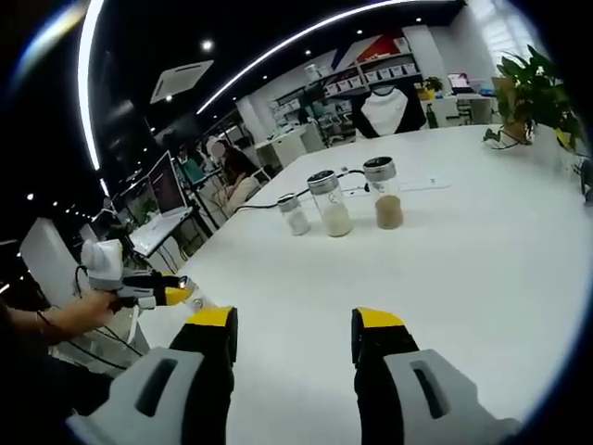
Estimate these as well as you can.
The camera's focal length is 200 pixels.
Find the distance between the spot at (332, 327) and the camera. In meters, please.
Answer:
About 0.22 meters.
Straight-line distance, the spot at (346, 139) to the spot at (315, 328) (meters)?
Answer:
About 4.57 meters.
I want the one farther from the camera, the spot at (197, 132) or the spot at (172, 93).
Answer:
The spot at (172, 93).
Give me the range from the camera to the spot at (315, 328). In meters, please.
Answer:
About 0.23 meters.
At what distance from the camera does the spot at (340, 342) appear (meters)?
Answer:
About 0.20 meters.
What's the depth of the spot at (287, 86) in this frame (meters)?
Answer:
About 4.40 meters.
